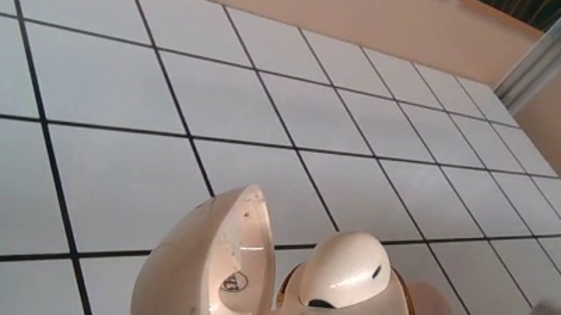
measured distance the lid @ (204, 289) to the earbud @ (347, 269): 3cm.
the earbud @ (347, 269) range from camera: 9cm.
